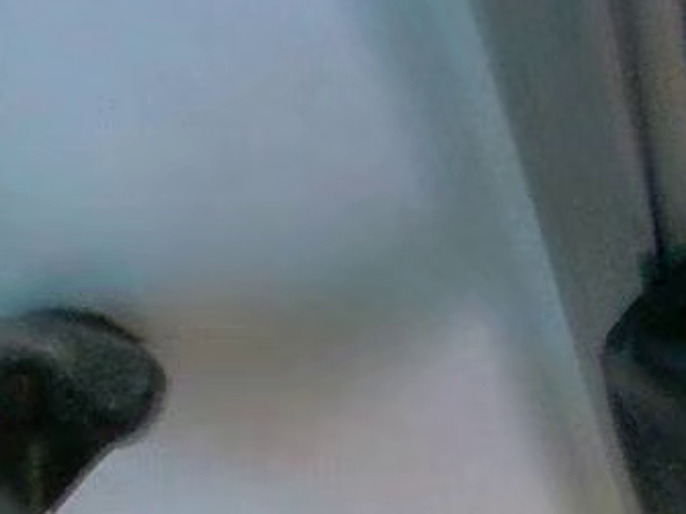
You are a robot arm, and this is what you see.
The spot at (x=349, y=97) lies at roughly 74 mm from the camera.
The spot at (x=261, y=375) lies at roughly 100 mm from the camera.
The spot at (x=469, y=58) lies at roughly 71 mm from the camera.
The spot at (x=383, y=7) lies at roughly 68 mm from the camera.
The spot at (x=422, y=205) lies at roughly 83 mm from the camera.
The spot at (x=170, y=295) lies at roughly 92 mm from the camera.
